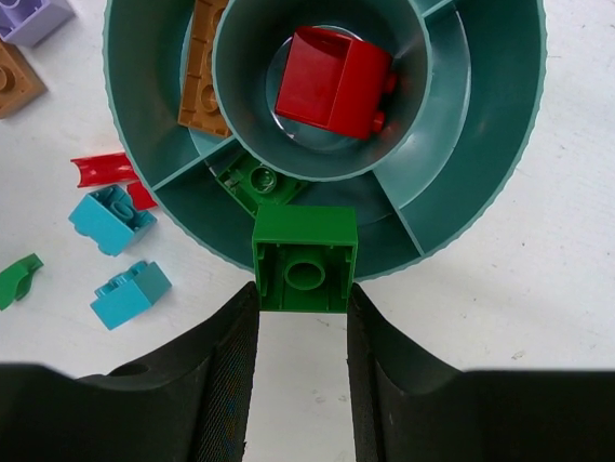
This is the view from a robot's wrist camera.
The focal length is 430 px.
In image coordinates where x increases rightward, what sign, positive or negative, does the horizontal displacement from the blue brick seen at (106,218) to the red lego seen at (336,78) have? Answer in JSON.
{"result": "positive"}
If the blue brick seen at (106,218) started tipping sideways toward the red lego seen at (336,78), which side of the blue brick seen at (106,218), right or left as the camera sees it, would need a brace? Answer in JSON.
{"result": "right"}
